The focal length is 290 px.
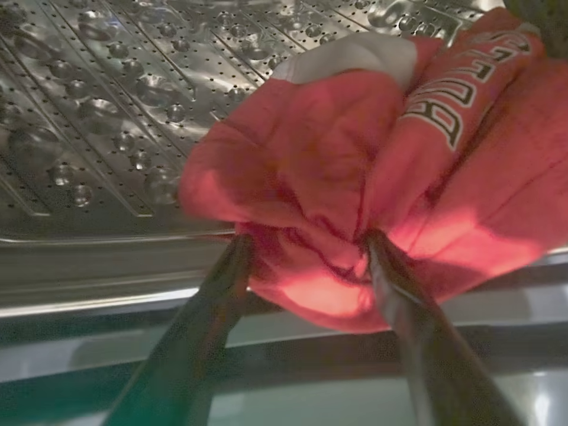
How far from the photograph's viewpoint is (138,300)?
0.14 metres

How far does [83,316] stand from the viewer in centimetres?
14.2

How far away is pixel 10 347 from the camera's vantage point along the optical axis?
0.14 m

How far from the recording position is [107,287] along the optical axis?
0.15 m

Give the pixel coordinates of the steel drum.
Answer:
[89,106]

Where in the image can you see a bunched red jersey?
(415, 165)

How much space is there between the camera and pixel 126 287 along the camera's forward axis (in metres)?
0.15

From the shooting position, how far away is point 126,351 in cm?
13.7
